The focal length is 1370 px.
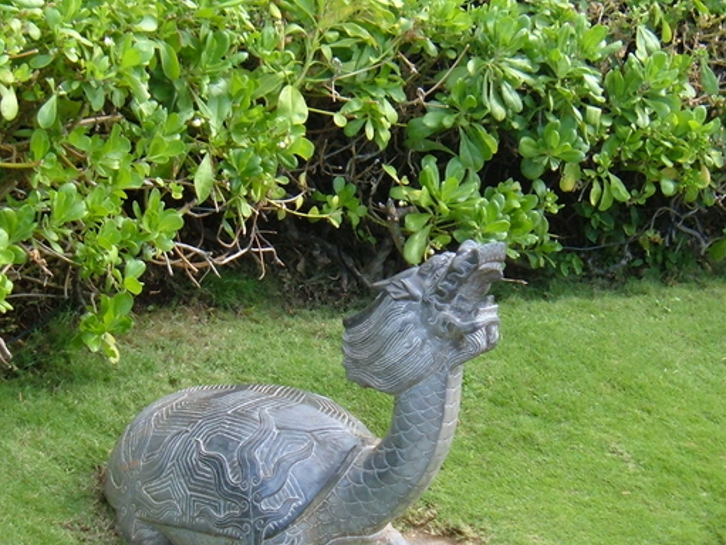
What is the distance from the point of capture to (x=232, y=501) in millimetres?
4236

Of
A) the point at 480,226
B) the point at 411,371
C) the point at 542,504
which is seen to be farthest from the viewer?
the point at 480,226

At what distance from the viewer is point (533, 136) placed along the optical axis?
6.51m

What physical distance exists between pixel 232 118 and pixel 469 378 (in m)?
1.57

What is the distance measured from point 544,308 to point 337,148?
1.28 m

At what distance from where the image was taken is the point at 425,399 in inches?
162

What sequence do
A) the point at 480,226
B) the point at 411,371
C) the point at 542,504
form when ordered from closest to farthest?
the point at 411,371, the point at 542,504, the point at 480,226

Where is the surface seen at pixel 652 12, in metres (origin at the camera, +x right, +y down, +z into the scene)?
(1.44, -1.30, 6.94)

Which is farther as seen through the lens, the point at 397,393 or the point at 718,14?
the point at 718,14

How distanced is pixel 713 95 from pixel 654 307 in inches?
43.9

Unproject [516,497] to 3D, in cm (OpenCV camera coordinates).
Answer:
(58, 86, 519)

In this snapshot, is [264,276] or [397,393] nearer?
[397,393]

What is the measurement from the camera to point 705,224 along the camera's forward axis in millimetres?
7756

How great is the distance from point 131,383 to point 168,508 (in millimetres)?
1182

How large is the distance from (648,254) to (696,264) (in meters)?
0.36

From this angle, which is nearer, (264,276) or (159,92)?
(159,92)

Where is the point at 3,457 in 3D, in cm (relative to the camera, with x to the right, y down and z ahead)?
(-129, 66, 488)

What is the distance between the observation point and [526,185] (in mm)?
7128

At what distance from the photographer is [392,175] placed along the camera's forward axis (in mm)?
6124

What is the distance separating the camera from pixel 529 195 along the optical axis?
6556 mm

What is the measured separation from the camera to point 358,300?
6.59 metres

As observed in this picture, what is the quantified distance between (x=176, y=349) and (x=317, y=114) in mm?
1313

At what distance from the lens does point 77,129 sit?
490cm
